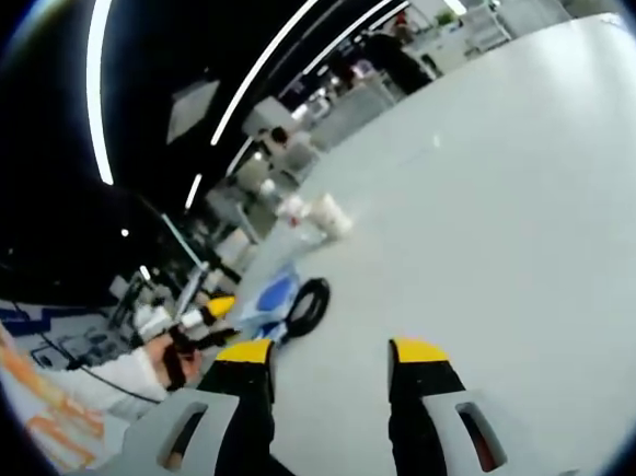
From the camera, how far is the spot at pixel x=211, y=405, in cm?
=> 5.2 cm.
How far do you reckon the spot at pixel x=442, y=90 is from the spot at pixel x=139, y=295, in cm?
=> 507.4 cm.
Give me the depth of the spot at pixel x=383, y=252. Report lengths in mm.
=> 329 mm.
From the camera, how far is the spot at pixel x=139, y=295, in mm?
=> 3431 mm.
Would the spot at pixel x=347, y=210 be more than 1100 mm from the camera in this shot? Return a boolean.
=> False
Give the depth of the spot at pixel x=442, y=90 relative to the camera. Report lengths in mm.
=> 579 mm.
